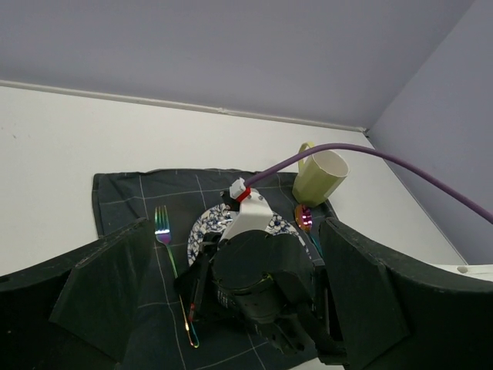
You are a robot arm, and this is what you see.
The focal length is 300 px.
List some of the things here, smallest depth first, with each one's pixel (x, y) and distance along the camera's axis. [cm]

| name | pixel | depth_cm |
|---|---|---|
| dark checkered cloth | [159, 339] | 36.6 |
| iridescent fork | [162, 234] | 46.1 |
| light green mug | [321, 173] | 55.9 |
| iridescent spoon | [303, 219] | 58.8 |

